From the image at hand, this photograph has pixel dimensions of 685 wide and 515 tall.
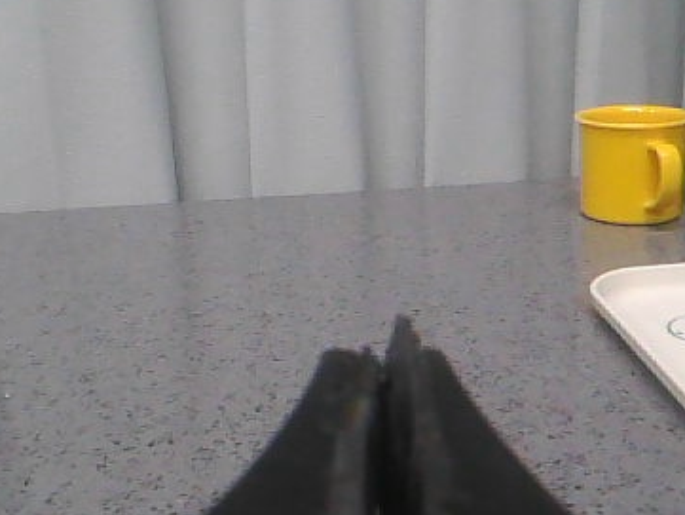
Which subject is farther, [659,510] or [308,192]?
[308,192]

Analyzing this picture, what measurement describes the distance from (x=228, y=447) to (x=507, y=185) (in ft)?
1.40

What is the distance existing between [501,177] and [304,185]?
0.16m

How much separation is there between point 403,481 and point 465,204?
0.59m

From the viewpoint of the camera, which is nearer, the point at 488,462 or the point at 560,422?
the point at 488,462

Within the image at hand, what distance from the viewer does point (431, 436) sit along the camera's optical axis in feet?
0.31

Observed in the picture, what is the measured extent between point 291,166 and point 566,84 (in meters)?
0.23

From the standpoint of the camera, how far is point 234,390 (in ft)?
1.32

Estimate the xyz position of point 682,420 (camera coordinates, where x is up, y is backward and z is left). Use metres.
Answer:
(-0.062, -0.354, -0.129)

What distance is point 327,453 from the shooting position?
0.303 feet

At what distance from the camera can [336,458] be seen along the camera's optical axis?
3.58 inches

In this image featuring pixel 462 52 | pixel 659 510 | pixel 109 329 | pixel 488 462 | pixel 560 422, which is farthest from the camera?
pixel 462 52

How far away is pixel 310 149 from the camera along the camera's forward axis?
71.6 cm

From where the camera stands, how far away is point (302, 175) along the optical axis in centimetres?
72.3

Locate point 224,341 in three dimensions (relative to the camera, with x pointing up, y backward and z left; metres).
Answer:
(-0.040, -0.455, 0.056)

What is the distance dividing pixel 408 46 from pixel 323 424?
63.5 cm

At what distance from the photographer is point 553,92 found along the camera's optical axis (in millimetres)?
729

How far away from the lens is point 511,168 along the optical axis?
2.411 ft

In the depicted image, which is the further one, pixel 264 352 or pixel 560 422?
pixel 264 352

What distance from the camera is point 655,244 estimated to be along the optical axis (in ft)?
1.83

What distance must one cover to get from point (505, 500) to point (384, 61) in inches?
25.63

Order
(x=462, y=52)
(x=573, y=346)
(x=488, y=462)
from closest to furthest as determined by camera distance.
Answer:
(x=488, y=462) → (x=573, y=346) → (x=462, y=52)

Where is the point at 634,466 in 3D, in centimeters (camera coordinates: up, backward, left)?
(-7.3, -32.6, -10.2)
